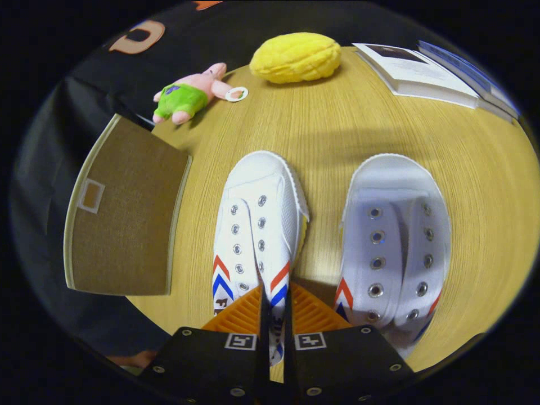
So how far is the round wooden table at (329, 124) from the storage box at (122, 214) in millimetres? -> about 287 millimeters
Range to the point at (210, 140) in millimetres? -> about 306 millimeters
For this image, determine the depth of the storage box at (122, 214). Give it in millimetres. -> about 178 millimeters
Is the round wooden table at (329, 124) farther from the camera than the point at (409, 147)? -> yes
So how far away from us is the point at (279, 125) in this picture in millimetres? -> about 238 millimeters
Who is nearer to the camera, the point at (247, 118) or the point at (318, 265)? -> the point at (318, 265)
